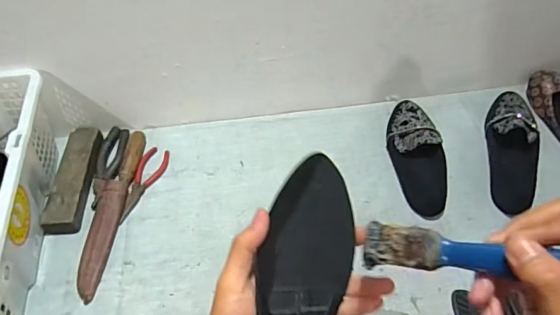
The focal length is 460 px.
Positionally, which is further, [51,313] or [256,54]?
[256,54]

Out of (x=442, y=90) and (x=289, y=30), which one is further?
(x=442, y=90)

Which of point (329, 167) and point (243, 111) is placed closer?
point (329, 167)

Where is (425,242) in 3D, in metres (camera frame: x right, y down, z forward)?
(0.093, 0.054, 0.295)

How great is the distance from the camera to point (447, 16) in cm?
75.2

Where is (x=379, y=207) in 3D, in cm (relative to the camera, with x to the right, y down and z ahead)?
(16.1, 8.1, 74.9)

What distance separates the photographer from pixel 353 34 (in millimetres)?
750

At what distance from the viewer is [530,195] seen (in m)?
0.74

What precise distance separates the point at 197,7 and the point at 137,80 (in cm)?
18.0

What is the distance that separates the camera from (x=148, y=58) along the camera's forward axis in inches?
30.08

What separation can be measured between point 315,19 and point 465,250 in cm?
52.9

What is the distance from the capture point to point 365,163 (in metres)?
0.81

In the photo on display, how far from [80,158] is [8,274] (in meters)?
0.23

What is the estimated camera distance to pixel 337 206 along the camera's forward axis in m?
0.35

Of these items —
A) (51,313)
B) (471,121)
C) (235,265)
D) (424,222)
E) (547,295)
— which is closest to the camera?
(547,295)

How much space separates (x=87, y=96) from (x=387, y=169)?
53.6 centimetres

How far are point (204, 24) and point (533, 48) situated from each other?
613mm

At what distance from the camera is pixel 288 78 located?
81.2 cm

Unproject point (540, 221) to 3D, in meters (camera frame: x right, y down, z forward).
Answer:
(0.151, 0.037, 0.268)

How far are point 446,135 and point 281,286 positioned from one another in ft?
1.99

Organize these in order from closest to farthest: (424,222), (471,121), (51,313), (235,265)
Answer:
(235,265) → (51,313) → (424,222) → (471,121)

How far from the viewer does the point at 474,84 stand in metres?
0.90

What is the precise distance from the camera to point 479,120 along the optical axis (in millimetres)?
849
